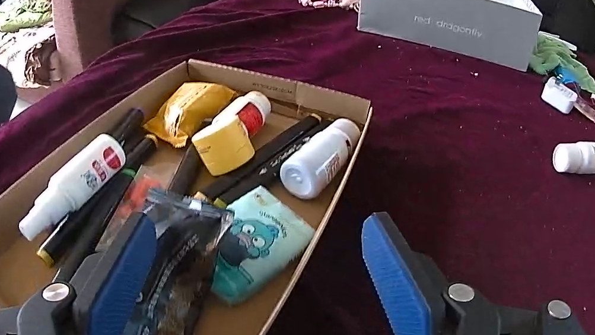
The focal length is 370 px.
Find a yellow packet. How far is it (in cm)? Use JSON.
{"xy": [197, 102], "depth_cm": 31.5}
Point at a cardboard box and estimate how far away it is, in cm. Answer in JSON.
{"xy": [431, 5], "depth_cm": 45.4}
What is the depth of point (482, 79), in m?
0.418
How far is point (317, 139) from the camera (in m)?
0.270
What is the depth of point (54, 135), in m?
0.328
